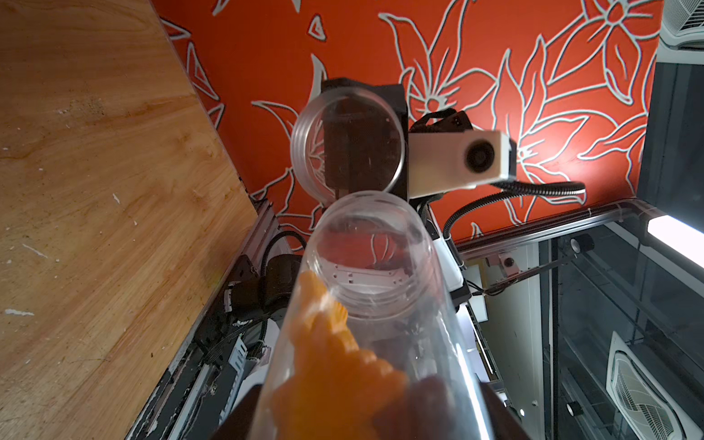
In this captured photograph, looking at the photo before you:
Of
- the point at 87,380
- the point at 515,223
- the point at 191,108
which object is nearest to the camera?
the point at 87,380

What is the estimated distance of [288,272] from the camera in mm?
518

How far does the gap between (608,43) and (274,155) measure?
0.766 metres

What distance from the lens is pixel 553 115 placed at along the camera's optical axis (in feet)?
2.270

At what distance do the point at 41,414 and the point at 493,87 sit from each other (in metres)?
0.820

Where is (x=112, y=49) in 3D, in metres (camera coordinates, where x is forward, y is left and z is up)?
(0.432, 0.326, 0.218)

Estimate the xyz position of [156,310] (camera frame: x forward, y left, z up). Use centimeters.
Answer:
(38.4, 24.0, -10.4)

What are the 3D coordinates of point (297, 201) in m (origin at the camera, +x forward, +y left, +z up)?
(0.814, 0.141, 0.045)

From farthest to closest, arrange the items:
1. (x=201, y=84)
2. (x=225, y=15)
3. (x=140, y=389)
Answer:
(x=201, y=84)
(x=225, y=15)
(x=140, y=389)

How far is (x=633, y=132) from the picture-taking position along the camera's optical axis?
702 mm

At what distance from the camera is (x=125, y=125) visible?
1.370 ft

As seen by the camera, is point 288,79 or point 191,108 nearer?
point 191,108

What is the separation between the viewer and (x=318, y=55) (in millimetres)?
654

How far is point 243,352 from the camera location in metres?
0.533

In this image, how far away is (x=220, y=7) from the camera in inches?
24.42

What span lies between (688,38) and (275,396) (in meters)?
2.593

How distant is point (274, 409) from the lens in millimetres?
98

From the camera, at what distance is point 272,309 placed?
1.668 ft

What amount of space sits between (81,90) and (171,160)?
13.3cm

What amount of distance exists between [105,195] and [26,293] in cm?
12.8

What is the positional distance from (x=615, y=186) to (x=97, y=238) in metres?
1.063

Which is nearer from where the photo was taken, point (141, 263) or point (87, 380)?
point (87, 380)
